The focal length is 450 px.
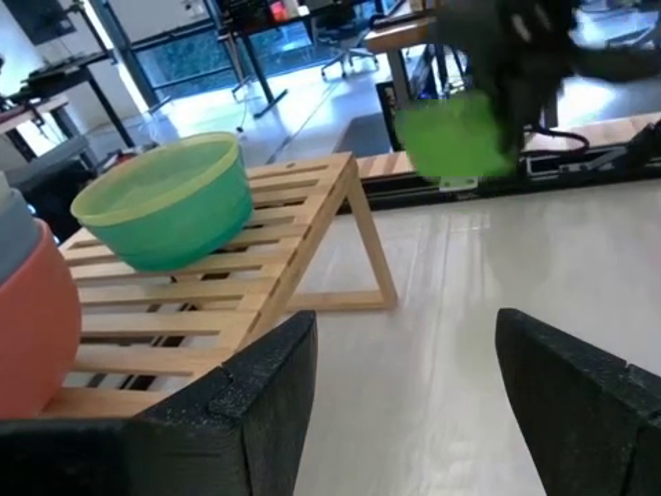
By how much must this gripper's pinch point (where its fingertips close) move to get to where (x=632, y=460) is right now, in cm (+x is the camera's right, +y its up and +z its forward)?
(2.2, -0.9, -5.1)

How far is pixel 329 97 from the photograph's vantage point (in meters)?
3.759

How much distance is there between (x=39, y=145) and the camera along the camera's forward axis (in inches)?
127.52

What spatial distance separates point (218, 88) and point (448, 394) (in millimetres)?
4475

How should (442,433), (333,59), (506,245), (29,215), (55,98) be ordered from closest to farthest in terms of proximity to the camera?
(29,215)
(442,433)
(506,245)
(55,98)
(333,59)

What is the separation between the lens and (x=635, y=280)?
40.6 cm

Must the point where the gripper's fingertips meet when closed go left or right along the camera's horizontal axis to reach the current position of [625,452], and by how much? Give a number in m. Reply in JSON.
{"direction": "right", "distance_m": 0.022}

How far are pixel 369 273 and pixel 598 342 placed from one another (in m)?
0.270

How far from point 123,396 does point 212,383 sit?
182mm

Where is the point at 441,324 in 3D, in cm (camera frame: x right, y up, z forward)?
(11.4, -7.8, 44.6)

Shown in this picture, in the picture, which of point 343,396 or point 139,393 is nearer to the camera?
point 139,393

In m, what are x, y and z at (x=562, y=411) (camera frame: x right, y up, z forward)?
(0.041, -0.029, 0.074)

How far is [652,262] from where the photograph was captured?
0.416 meters

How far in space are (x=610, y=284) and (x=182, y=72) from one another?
14.896ft

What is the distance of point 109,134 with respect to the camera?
3.779 meters

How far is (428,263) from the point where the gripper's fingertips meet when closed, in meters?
0.441

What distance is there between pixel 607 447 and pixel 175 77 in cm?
481.0

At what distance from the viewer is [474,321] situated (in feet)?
1.426

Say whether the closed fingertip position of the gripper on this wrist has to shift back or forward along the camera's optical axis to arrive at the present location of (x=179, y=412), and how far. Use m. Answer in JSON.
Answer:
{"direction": "back", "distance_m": 0.047}

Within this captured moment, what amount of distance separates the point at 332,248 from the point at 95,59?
375.1 centimetres

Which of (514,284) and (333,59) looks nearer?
(514,284)

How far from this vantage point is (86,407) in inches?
8.90

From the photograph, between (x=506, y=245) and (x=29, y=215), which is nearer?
(x=29, y=215)

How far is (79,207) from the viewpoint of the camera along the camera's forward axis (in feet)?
1.010

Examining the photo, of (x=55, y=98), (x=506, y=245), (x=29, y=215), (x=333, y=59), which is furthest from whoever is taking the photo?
(x=333, y=59)

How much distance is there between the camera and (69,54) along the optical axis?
375.3 cm

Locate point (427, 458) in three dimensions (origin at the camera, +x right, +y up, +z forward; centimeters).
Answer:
(7.5, -16.2, 33.6)
